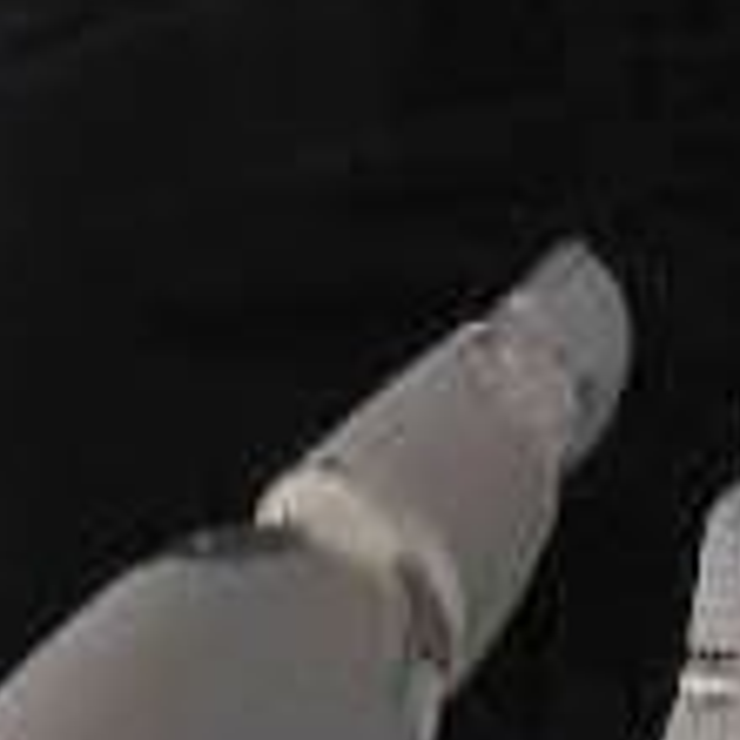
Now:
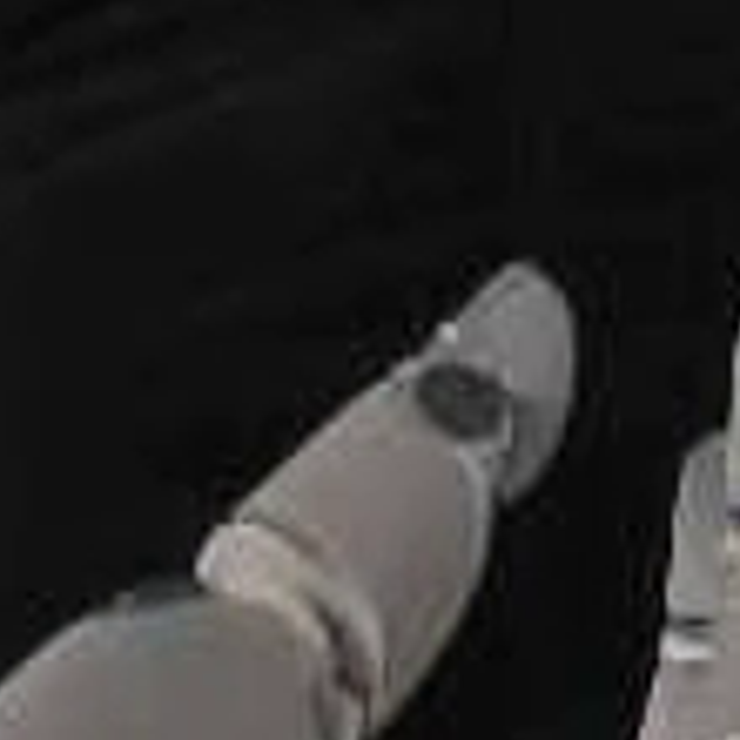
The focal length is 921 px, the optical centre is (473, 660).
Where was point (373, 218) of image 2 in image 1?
[433, 101]
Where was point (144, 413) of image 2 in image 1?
[197, 277]
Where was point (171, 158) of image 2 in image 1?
[233, 24]
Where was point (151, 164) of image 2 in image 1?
[212, 29]
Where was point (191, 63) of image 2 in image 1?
out of view
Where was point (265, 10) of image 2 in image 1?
out of view
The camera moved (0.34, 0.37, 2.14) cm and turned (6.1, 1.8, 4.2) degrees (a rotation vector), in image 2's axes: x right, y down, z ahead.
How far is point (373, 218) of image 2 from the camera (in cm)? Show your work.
Same point in image 1: (433, 101)
Lens distortion: too large to triangulate
Depth ≈ 91.0 cm
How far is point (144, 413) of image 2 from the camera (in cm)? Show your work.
Same point in image 1: (197, 277)
Lens distortion: too large to triangulate
Depth ≈ 91.6 cm
